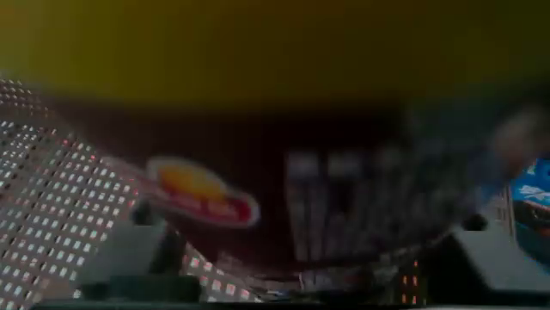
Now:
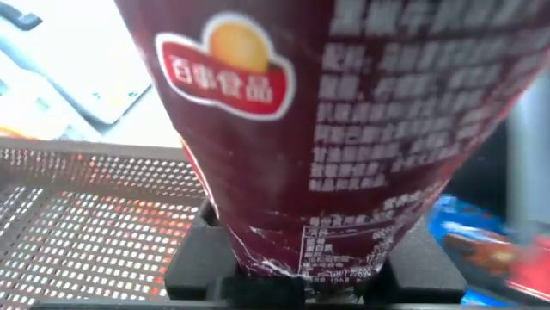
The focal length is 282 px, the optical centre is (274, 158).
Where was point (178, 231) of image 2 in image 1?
hidden
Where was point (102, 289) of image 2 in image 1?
[85, 244]
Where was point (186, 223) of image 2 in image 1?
hidden
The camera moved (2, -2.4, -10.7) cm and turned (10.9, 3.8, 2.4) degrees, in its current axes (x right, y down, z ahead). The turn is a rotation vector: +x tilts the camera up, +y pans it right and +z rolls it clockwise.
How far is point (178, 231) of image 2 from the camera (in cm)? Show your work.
Same point in image 1: hidden, so can't triangulate
Depth: about 35.4 cm
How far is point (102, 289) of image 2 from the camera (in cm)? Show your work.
Same point in image 1: (85, 244)
Lens distortion: small
Corrected for the turn = (85, 244) rotated by (-10.9, -3.8, -2.4) degrees = (44, 323)
Shift in x = 44 - 102 = -58 px
Pixels from centre = 44 - 274 = -230 px
Depth = (focal length * move right - pixels from centre * move ahead) / shift = (282 * 2 - (-230) * (-10.7)) / (-58) = (564 - 2461) / (-58) = -1897 / (-58) = 32.7 cm
